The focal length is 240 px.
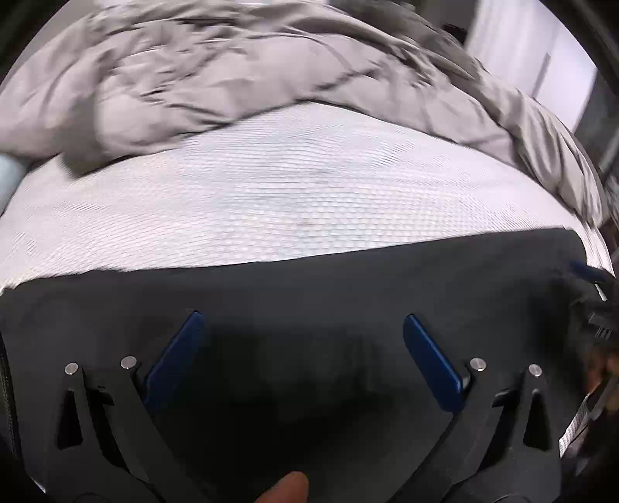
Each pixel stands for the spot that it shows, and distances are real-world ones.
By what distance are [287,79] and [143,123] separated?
251 mm

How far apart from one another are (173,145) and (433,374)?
1.214 feet

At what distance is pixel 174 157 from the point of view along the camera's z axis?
281 mm

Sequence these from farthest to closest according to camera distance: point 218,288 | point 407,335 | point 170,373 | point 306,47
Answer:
point 306,47
point 218,288
point 407,335
point 170,373

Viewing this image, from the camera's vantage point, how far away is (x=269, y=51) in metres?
0.35

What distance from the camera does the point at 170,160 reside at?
278mm

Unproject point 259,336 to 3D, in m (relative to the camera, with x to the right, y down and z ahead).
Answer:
(-0.028, 0.058, 0.149)

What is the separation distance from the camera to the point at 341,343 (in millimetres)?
153

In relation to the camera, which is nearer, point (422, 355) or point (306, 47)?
point (422, 355)

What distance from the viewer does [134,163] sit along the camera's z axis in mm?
262

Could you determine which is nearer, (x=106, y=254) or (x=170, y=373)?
(x=170, y=373)

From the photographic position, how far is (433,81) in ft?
1.15

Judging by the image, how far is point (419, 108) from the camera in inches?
14.13

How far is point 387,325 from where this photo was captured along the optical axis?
0.532ft

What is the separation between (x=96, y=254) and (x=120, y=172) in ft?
0.45

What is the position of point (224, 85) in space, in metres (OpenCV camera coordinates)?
(-0.130, -0.275, 0.319)

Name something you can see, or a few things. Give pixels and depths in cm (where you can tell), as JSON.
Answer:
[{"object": "crumpled grey duvet", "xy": [251, 73], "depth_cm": 33.3}, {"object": "white honeycomb-patterned mattress", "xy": [290, 201]}, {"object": "black pants", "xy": [309, 286]}]

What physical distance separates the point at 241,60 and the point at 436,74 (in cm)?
40.4
